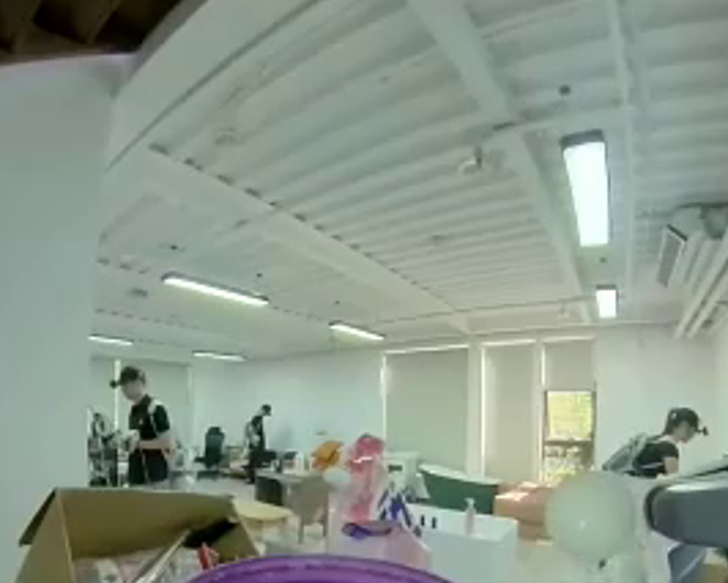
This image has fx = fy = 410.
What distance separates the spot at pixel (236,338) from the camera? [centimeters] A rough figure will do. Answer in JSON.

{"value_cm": 496}

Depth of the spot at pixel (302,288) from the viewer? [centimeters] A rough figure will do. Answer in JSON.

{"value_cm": 435}

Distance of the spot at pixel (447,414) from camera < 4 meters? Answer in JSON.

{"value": false}

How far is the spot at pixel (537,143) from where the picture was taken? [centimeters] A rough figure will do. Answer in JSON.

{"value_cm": 215}

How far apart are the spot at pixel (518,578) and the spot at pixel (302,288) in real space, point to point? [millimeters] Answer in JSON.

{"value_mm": 3426}

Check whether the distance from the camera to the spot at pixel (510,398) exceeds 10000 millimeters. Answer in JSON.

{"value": false}

